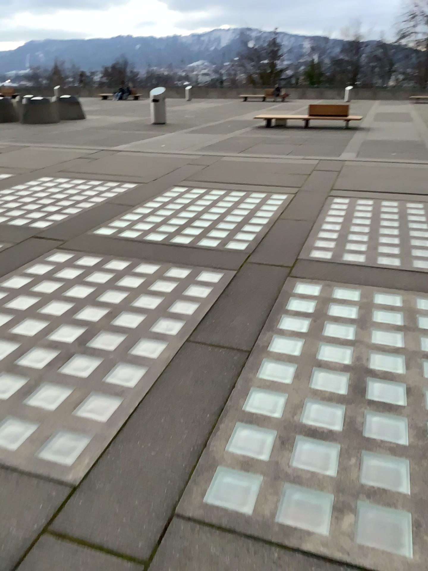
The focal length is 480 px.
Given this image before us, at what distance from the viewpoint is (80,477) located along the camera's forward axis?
1.85 metres

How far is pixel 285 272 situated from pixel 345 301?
610 mm

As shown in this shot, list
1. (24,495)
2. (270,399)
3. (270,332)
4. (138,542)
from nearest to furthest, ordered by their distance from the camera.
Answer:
(138,542)
(24,495)
(270,399)
(270,332)

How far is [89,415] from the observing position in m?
2.19

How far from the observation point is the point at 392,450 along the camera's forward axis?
196cm

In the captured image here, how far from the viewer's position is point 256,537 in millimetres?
1591

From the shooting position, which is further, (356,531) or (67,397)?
(67,397)

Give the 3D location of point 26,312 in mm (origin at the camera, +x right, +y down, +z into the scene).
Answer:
(-1228, 218, 3135)

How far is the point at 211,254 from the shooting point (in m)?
4.05

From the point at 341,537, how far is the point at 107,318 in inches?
74.9

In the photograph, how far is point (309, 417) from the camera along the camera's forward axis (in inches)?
85.3

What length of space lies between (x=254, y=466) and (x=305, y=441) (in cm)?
26

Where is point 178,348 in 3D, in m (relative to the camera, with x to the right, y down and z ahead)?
(-0.20, 0.39, 2.70)

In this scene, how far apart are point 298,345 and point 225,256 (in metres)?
1.45

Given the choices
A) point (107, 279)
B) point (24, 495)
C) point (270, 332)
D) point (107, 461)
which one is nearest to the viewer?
point (24, 495)

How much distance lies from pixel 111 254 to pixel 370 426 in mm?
2667

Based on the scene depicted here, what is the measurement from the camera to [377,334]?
281 cm

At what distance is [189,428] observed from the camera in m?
2.10

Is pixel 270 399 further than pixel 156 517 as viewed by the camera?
Yes

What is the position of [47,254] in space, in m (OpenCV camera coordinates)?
(-1.44, -0.22, 4.11)

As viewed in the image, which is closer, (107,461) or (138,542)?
(138,542)

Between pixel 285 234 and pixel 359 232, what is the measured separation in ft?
2.30

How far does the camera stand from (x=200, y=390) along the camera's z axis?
234 cm
